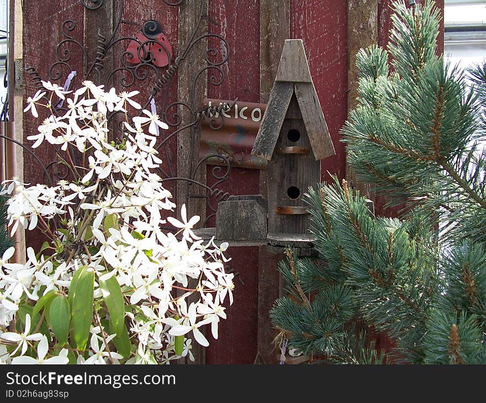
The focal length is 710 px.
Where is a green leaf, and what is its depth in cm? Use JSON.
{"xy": [83, 308], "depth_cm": 108.2}
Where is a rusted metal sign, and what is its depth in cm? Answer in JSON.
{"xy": [232, 134], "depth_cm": 175.0}
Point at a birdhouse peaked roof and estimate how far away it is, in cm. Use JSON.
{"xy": [281, 103], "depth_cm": 140.9}
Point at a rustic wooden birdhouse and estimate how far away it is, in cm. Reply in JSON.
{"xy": [291, 145], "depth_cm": 144.7}
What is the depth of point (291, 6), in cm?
173.2
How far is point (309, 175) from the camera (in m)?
1.44
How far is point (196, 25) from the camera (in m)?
1.74
